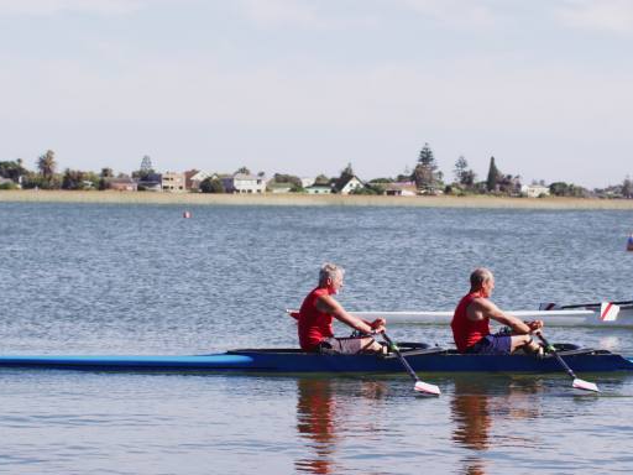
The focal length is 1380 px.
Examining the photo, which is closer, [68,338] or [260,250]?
[68,338]

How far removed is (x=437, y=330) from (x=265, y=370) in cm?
833

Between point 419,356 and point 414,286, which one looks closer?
point 419,356

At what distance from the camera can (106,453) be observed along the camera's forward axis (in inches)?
510

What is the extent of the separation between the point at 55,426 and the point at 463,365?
552 centimetres

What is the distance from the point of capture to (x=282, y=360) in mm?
17466

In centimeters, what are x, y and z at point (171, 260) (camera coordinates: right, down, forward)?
(-535, 84, 5086)

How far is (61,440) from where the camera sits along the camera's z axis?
13470 millimetres

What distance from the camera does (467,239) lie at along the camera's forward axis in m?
77.5

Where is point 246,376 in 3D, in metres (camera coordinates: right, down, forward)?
(-0.89, 1.77, 17.57)

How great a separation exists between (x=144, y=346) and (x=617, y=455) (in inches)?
435

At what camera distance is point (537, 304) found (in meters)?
33.6

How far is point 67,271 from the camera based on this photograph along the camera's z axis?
42.1 metres

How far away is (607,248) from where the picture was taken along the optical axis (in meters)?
70.5

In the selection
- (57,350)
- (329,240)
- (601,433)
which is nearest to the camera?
(601,433)

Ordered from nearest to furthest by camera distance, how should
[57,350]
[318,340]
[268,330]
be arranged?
[318,340], [57,350], [268,330]

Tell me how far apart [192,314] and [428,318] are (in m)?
5.74

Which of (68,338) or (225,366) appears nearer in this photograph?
(225,366)

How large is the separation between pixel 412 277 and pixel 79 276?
1030 cm

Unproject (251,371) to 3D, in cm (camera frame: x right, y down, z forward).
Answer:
(-83, 172, 1771)

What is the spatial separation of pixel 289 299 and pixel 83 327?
891cm

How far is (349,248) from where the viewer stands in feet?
213

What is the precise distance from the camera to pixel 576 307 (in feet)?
88.8
